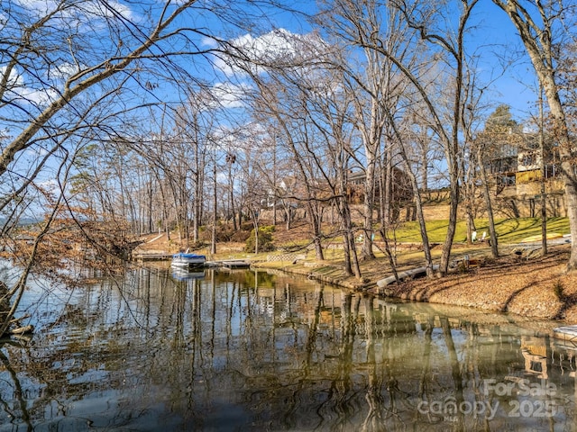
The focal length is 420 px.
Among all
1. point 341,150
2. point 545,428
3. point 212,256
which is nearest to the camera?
point 545,428

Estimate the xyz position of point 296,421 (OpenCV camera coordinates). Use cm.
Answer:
(10, 258, 522)

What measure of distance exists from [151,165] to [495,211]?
120 ft

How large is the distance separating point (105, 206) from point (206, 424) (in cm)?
309

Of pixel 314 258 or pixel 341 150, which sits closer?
pixel 341 150

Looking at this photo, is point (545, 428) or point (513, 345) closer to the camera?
point (545, 428)

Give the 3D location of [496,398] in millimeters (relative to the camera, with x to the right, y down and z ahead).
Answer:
(2910, 2557, 5832)

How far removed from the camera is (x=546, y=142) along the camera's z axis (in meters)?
15.5

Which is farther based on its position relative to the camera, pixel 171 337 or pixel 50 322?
pixel 50 322

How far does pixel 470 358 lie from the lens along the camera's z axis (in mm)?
7781

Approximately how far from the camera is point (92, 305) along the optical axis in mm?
14516

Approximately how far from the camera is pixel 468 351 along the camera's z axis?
8.26 m

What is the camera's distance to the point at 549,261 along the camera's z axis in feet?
48.4

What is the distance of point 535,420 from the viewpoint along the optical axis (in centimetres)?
502

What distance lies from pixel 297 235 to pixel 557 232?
22.8 metres

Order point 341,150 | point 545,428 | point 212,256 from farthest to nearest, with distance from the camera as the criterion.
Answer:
point 212,256 → point 341,150 → point 545,428

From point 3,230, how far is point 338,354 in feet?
21.2

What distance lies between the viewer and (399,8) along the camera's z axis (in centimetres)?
1149

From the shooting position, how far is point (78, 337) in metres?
9.96

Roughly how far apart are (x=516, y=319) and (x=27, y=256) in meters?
11.0

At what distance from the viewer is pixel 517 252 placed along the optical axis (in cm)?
1853

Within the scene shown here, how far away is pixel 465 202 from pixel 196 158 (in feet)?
70.0

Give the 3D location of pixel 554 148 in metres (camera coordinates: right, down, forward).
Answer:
(8.16, -2.09, 12.76)
